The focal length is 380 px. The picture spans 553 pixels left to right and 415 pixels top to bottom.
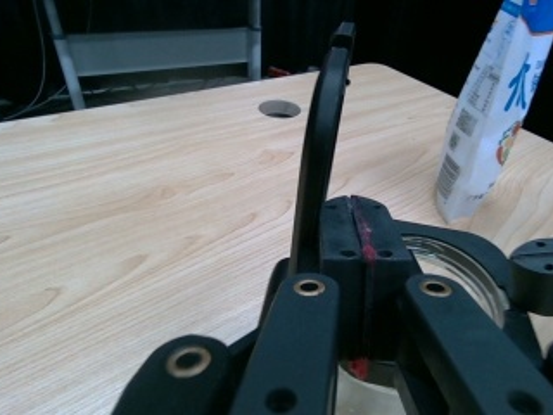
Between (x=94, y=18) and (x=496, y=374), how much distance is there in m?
1.678

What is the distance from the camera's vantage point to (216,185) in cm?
31.9

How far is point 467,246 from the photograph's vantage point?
0.157 metres

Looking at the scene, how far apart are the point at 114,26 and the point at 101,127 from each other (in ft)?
4.248

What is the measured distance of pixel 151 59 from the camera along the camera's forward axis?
1.537 meters

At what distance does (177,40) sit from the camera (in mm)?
1536

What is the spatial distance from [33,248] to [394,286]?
0.842 ft

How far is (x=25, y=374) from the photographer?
194 mm

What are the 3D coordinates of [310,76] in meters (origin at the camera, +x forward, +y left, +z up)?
(0.530, -0.049, 0.185)

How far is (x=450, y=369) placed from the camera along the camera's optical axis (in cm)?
5.1

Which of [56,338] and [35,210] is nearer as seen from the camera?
[56,338]

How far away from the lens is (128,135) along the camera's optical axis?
376 mm

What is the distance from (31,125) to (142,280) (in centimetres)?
23.9

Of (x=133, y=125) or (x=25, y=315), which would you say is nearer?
(x=25, y=315)

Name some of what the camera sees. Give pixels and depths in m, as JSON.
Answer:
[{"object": "upright lid", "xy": [322, 147], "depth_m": 0.083}]

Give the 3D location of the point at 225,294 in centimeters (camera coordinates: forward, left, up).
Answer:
(23.3, 3.1, -5.3)

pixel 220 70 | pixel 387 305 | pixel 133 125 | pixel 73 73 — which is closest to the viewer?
pixel 387 305

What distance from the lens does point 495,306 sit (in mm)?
138
